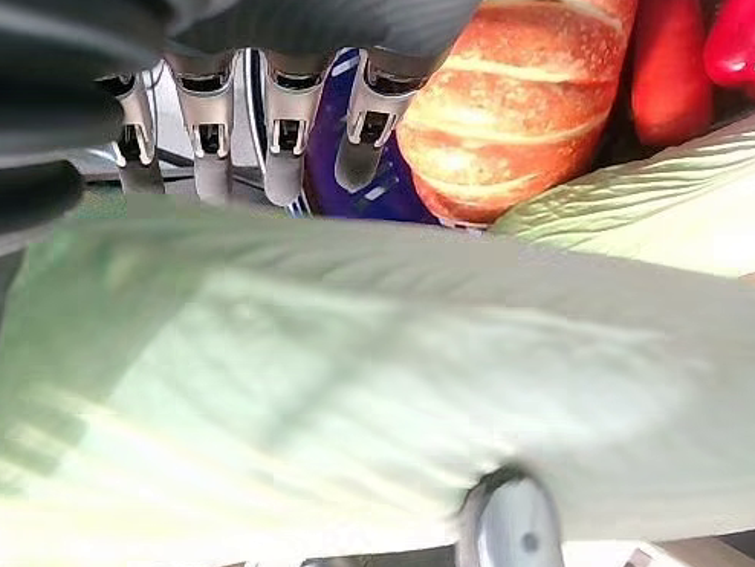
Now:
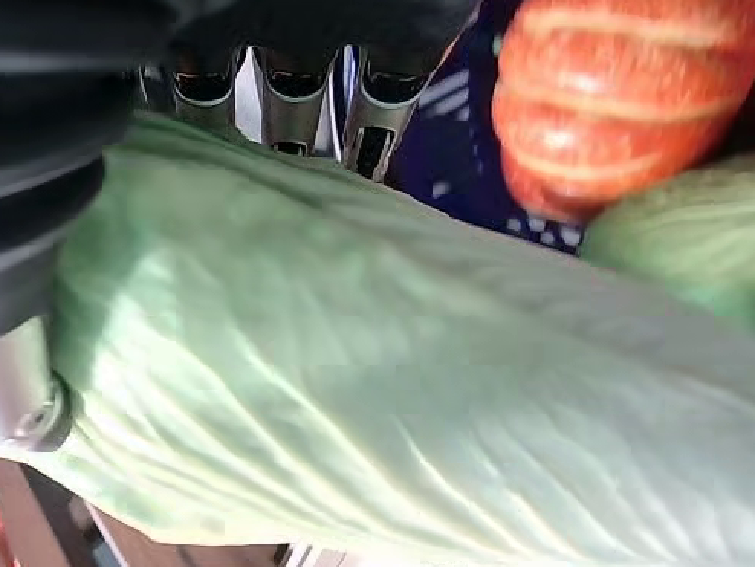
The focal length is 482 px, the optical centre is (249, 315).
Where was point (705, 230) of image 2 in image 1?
[574, 236]
